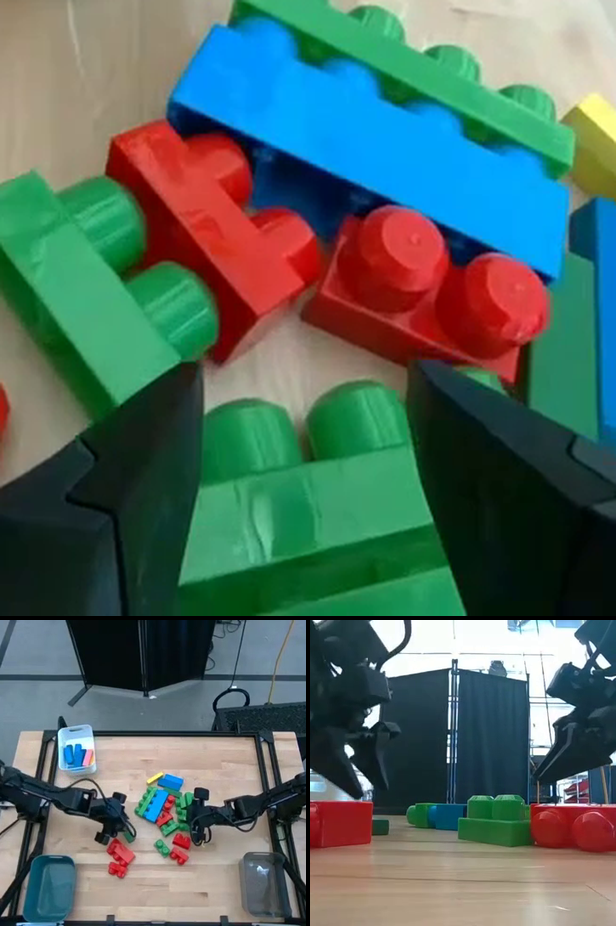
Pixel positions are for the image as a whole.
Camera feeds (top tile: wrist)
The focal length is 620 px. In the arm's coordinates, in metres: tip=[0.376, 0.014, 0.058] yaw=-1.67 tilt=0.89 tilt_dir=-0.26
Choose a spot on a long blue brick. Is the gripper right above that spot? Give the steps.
Long blue brick: at (371, 136)
Spot straight below the gripper: (259, 443)
Error right in the image: about 0.034 m
Error up in the image: about 0.094 m
Image right, in the arm's axes = (cos(yaw), sin(yaw)) = (cos(-1.67), sin(-1.67)) = (-0.099, -0.995)
Image up, in the arm's axes = (-sin(yaw), cos(yaw)) = (0.995, -0.099)
Move = error right * image right + error up * image up = 0.034 * (-0.099, -0.995) + 0.094 * (0.995, -0.099) = (0.090, -0.043) m
Goal = tip + move = (0.376, 0.014) + (0.090, -0.043) = (0.466, -0.029) m
Length of the move = sqrt(0.090^2 + (-0.043)^2) = 0.100 m
Lined up (within 0.02 m)? 0.100 >= 0.02, so no
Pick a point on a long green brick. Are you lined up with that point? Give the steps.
Long green brick: at (429, 68)
Spot straight below the gripper: (259, 443)
Error right in the image: about 0.058 m
Error up in the image: about 0.129 m
Image right, in the arm's axes = (cos(yaw), sin(yaw)) = (cos(-1.67), sin(-1.67)) = (-0.099, -0.995)
Image up, in the arm's axes = (-sin(yaw), cos(yaw)) = (0.995, -0.099)
Move = error right * image right + error up * image up = 0.058 * (-0.099, -0.995) + 0.129 * (0.995, -0.099) = (0.123, -0.070) m
Goal = tip + move = (0.376, 0.014) + (0.123, -0.070) = (0.499, -0.056) m
Length of the move = sqrt(0.123^2 + (-0.070)^2) = 0.142 m
Lined up (within 0.02 m)? 0.142 >= 0.02, so no
